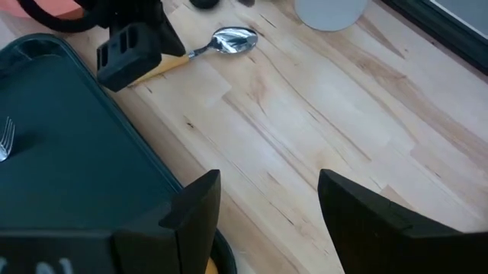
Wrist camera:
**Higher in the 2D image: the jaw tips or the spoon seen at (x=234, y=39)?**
the spoon seen at (x=234, y=39)

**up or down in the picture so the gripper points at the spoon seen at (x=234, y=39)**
up

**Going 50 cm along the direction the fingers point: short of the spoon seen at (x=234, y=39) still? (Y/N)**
N

